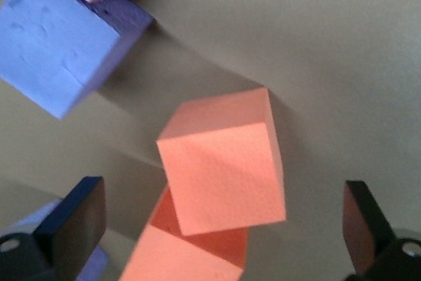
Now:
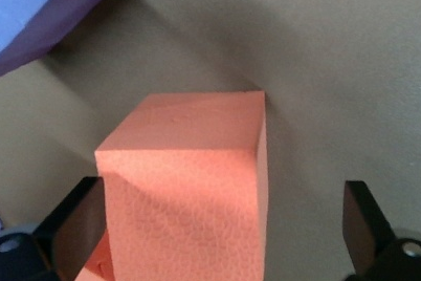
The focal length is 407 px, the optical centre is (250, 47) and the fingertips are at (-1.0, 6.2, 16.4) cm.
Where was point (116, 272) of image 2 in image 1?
[182, 227]
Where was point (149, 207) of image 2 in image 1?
[198, 175]
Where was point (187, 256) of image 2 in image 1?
[230, 206]
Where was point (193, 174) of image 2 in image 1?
[226, 147]
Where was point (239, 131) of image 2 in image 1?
[252, 115]
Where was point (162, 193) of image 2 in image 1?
[206, 164]
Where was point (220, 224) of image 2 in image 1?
[249, 180]
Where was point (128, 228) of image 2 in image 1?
[186, 192]
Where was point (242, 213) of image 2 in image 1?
[263, 169]
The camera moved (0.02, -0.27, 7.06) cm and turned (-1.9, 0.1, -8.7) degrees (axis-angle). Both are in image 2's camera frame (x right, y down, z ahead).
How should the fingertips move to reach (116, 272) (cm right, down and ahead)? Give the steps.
Match in image 1: (182, 227)
Lens distortion: small
Corrected for the turn = (182, 227) rotated by (1.9, -0.1, 8.7) degrees = (157, 199)
Shift in y = 199 − 272 = -73 px
Pixels from centre = 199 − 47 = 152 px
Depth = (focal length × move down − pixels from centre × move ahead) / shift = (407 × (-0.27) − 152 × 7.06) / (-73) = (-109.89 − 1073.12) / (-73) = -1183.01 / (-73) = 16.2 cm
Right of the camera = (x − centre x) × depth / focal length = (116 − 250) × 16.2 / 407 = -5.3 cm
Down from the camera = (y − centre y) × depth / focal length = (272 − 47) × 16.2 / 407 = 9.0 cm
Offset = (right, down, depth) − fingertips = (-5.3, 9.0, 16.2) − (-1.0, 6.2, 16.4) = (-4.3, 2.8, -0.2) cm
Between the fingers? no
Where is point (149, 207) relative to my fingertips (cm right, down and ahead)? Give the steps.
Match in image 1: (198, 175)
Lens distortion: small
Corrected for the turn = (198, 175) rotated by (1.9, -0.1, 8.7) degrees = (180, 151)
Shift in y = 151 − 207 = -56 px
Pixels from centre = 151 − 47 = 104 px
Depth = (focal length × move down − pixels from centre × move ahead) / shift = (407 × (-0.27) − 104 × 7.06) / (-56) = (-109.89 − 734.24) / (-56) = -844.13 / (-56) = 15.1 cm
Right of the camera = (x − centre x) × depth / focal length = (149 − 250) × 15.1 / 407 = -3.7 cm
Down from the camera = (y − centre y) × depth / focal length = (207 − 47) × 15.1 / 407 = 5.9 cm
Offset = (right, down, depth) − fingertips = (-3.7, 5.9, 15.1) − (-1.0, 6.2, 16.4) = (-2.7, -0.3, -1.3) cm
Between the fingers? maybe
